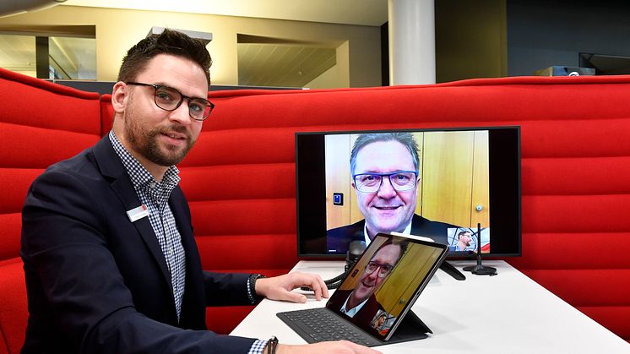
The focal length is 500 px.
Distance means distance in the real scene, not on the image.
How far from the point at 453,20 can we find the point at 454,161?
5.46 m

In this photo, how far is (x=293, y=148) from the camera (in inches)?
74.0

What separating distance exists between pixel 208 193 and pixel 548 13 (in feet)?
18.9

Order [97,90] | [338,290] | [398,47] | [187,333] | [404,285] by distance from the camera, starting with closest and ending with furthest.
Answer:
[187,333] → [404,285] → [338,290] → [97,90] → [398,47]

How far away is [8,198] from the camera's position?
1.49 m

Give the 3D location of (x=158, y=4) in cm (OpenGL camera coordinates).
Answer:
(-230, 253, -729)

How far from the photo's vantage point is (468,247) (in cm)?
165

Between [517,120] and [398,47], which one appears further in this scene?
[398,47]

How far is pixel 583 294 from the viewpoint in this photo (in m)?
1.77

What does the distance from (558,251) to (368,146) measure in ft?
2.59

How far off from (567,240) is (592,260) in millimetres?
113

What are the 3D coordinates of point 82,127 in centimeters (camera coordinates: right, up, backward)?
(-86, 18, -183)

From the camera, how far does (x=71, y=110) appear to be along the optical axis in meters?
1.78

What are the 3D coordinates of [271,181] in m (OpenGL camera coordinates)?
(-0.17, -0.02, -1.90)

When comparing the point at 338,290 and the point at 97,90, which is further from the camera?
the point at 97,90

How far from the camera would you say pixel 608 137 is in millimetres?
1756

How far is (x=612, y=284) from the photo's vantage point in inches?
68.9

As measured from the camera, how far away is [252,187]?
1908mm

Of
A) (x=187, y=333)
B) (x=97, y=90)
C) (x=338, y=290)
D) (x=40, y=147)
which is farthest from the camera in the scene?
(x=97, y=90)

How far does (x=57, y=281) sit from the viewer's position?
928 millimetres

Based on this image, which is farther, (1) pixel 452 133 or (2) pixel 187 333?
(1) pixel 452 133

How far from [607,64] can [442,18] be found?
212cm

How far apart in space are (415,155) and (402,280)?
2.25 feet
